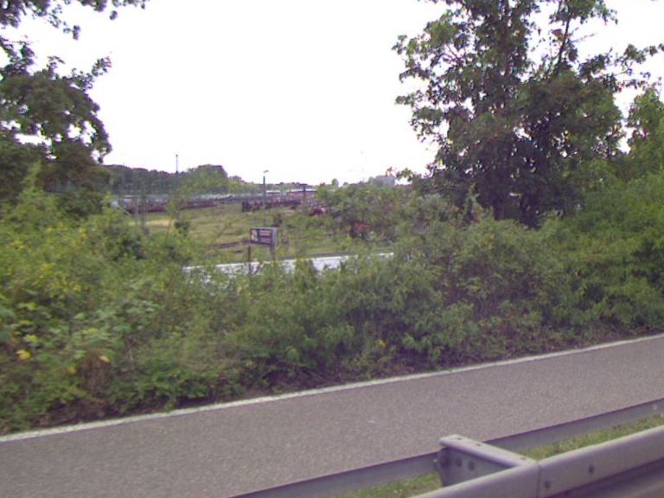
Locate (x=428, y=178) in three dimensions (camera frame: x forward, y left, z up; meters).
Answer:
(13.10, -1.51, 1.05)

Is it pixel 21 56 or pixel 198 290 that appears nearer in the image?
pixel 198 290

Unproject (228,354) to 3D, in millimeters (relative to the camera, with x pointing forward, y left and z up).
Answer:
(6816, 793, -791)

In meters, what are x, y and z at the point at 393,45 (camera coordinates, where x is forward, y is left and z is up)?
(13.48, -1.00, 3.11)

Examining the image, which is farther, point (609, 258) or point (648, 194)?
point (648, 194)

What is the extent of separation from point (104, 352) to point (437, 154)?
774cm

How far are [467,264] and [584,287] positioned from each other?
1.42 meters

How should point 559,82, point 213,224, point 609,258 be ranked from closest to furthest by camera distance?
1. point 213,224
2. point 609,258
3. point 559,82

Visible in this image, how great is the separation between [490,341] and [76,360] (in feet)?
13.2

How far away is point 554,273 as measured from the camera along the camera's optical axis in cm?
1010

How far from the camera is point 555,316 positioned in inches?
362

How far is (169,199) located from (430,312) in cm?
283

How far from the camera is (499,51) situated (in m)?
13.3

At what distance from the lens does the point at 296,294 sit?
714 cm

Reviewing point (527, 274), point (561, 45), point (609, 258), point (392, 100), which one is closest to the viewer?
point (527, 274)

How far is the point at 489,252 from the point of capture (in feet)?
31.4

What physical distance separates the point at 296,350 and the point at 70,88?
23.1 ft

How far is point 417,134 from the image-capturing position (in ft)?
38.2

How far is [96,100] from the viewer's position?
506 inches

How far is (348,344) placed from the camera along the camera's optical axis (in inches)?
297

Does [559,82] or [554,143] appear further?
[554,143]

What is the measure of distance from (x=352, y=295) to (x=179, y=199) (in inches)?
93.7

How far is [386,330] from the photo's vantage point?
8.33m
